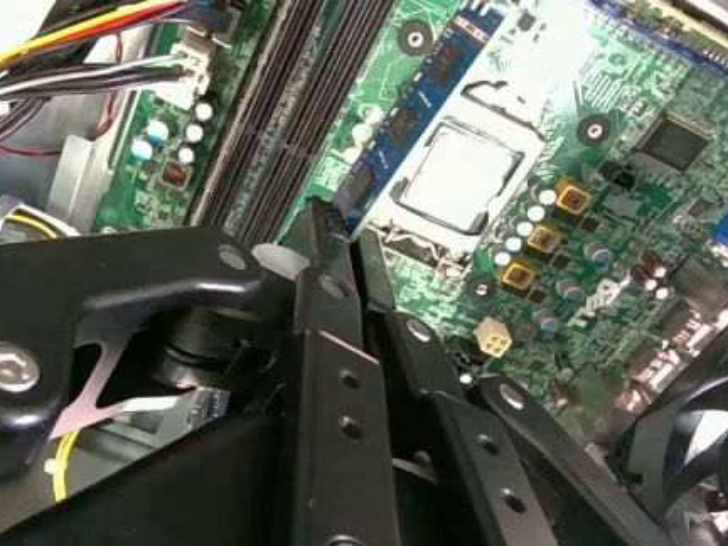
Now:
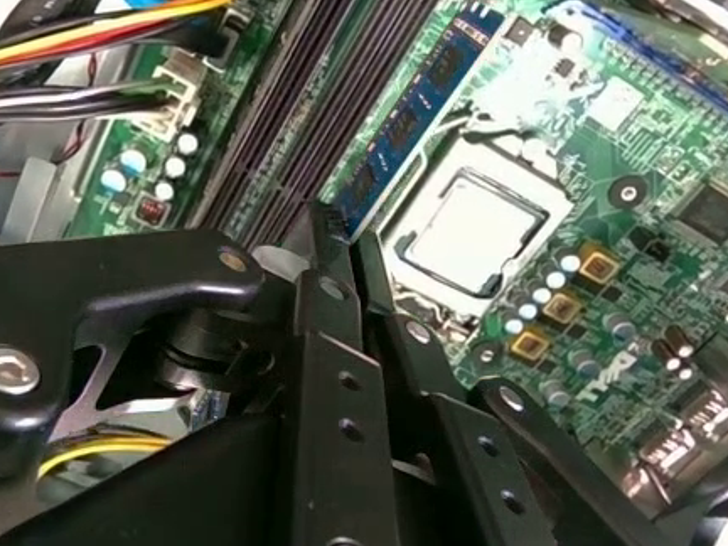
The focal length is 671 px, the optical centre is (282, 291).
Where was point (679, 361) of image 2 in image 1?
[656, 281]
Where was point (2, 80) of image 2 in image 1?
[49, 60]
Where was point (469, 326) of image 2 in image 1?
[463, 262]
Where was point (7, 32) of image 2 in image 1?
[52, 20]
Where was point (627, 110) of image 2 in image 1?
[586, 55]
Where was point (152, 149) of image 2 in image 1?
[173, 120]
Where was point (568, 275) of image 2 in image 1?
[547, 208]
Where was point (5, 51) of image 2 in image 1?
[51, 36]
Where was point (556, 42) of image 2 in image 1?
[516, 0]
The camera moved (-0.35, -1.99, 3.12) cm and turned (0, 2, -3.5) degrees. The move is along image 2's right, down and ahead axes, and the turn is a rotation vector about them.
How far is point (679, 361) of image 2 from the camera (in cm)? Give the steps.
In image 1: (656, 281)
Lens distortion: small
With the camera's turn undone = (656, 281) rotated by (0, -2, 3.5) degrees = (626, 303)
Shift in y = 303 − 361 = -58 px
Pixels from centre = 303 − 291 = 12 px
Depth = (focal length × move down − pixels from centre × move ahead) / shift = (671 × (-1.99) − 12 × 3.12) / (-58) = (-1335.29 − 37.44) / (-58) = -1372.73 / (-58) = 23.7 cm
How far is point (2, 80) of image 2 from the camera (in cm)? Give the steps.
In image 1: (49, 60)
Lens distortion: small
With the camera's turn undone = (49, 60) rotated by (0, -2, 3.5) degrees = (37, 42)
Shift in y = 42 − 80 = -38 px
Pixels from centre = 42 − 291 = -249 px
Depth = (focal length × move down − pixels from centre × move ahead) / shift = (671 × (-1.99) − (-249) × 3.12) / (-38) = (-1335.29 − (-776.88)) / (-38) = -558.41 / (-38) = 14.7 cm
